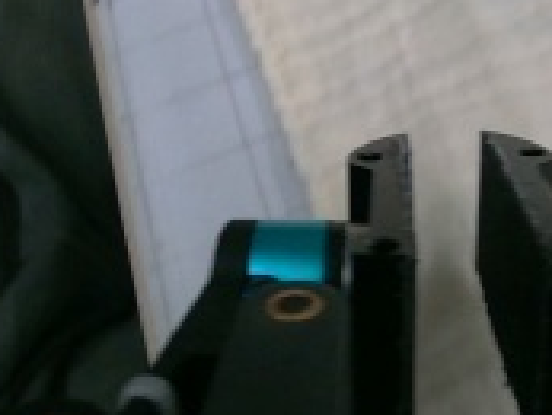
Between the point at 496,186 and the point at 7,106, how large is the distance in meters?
0.25

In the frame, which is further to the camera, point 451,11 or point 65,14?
point 65,14

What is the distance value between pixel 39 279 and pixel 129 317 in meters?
0.03

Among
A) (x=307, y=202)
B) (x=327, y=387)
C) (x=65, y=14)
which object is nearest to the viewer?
(x=327, y=387)

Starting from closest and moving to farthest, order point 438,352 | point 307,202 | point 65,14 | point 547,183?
point 547,183 < point 438,352 < point 307,202 < point 65,14

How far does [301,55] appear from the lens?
15.6cm

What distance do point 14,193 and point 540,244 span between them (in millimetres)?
242

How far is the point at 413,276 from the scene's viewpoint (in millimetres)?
74

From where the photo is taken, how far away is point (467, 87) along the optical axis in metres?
0.14

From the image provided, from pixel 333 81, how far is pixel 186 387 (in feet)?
0.30

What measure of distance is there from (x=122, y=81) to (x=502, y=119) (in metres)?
0.09

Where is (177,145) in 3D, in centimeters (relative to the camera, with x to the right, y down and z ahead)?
(-2.1, -1.4, 15.3)

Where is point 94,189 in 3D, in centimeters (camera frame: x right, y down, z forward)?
(-7.1, -0.8, 29.0)

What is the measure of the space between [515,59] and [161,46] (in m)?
0.08

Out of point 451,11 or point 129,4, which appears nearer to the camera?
point 451,11

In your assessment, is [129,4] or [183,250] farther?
[129,4]

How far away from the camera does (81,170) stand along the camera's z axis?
11.46 inches

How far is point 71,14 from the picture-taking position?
30.8 cm

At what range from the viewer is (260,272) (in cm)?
8.1

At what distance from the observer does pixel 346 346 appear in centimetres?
6.3

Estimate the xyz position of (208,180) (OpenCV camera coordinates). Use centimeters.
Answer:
(-1.3, -0.6, 14.6)

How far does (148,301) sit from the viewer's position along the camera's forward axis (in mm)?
137

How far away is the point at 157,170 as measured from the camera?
15.1 centimetres
